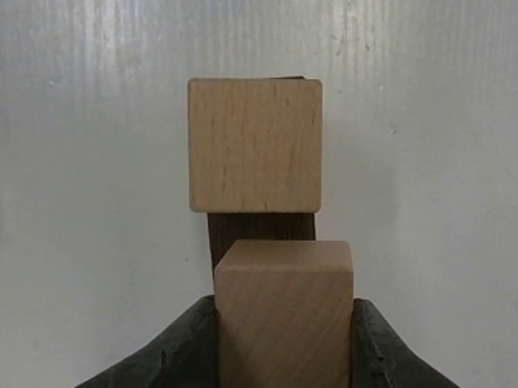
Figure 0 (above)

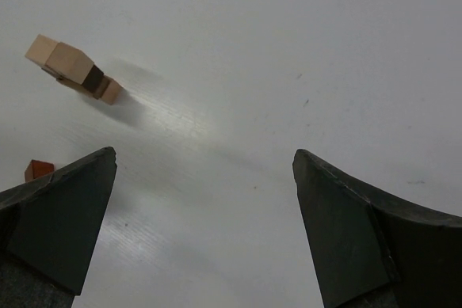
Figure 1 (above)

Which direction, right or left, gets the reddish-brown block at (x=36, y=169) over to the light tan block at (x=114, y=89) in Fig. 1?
right
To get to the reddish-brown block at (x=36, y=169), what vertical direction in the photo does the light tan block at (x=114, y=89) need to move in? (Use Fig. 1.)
down
